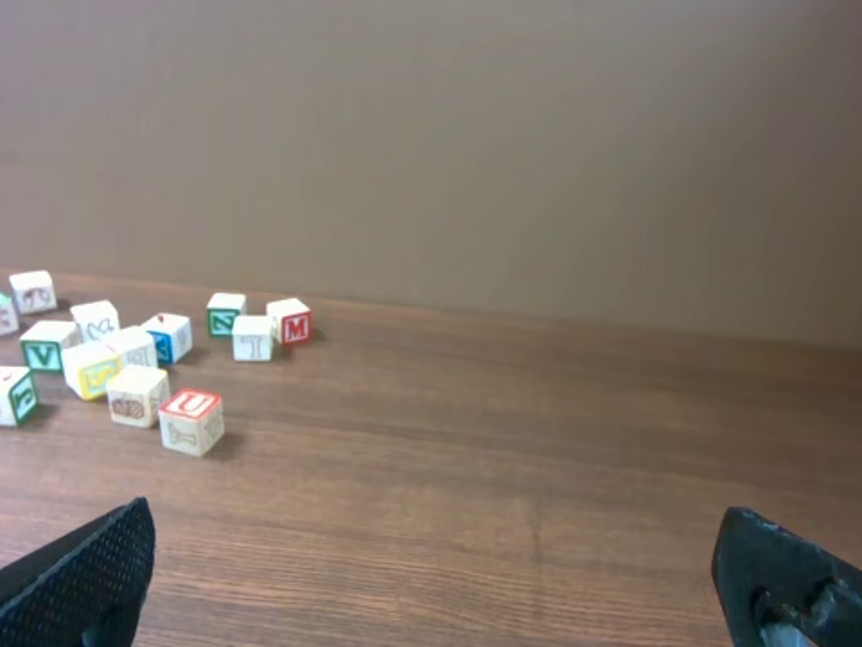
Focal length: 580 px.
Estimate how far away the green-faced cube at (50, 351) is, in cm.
46.6
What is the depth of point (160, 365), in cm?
48.2
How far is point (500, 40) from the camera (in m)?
0.523
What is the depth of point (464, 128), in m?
0.558
